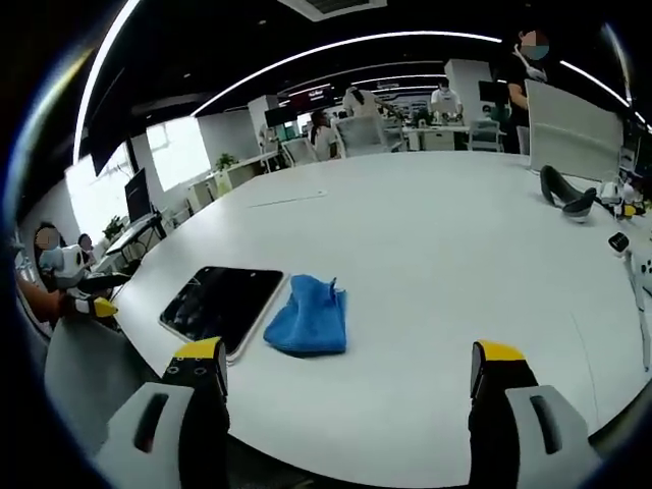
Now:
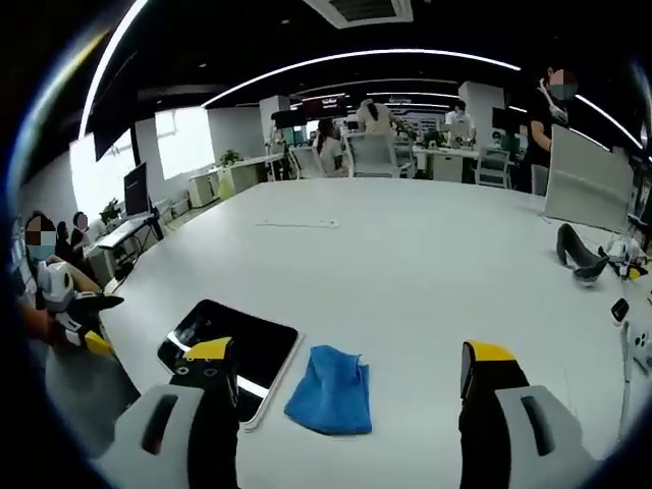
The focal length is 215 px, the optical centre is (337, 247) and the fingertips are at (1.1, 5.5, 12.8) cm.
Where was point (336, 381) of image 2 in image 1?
[311, 303]
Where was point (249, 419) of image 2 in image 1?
[233, 350]
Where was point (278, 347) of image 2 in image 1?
[264, 288]
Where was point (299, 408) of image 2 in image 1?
[277, 332]
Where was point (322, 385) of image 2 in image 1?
[298, 309]
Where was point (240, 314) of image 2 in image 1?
[233, 270]
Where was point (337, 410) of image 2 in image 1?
[312, 329]
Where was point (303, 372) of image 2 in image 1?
[283, 303]
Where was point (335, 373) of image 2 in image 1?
[310, 296]
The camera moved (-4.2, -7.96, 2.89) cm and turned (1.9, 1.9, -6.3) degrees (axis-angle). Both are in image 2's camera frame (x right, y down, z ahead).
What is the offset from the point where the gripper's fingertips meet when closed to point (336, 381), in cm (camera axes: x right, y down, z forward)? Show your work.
Same point in image 1: (311, 303)
Lens distortion: too large to triangulate
Estimated depth ≈ 19.8 cm
Right of the camera ≈ 0.0 cm
Down from the camera ≈ 14.5 cm
Offset = (right, down, depth) - fingertips = (0.0, 14.5, 19.8) - (1.1, 5.5, 12.8) = (-1.1, 9.0, 7.0) cm
Would closing now pinch that exact spot? no
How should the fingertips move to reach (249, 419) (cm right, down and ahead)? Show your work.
Same point in image 1: (233, 350)
Lens distortion: too large to triangulate
Estimated depth ≈ 16.6 cm
Right of the camera ≈ -9.8 cm
Down from the camera ≈ 19.2 cm
Offset = (right, down, depth) - fingertips = (-9.8, 19.2, 16.6) - (1.1, 5.5, 12.8) = (-10.9, 13.7, 3.8) cm
Would closing now pinch that exact spot? no
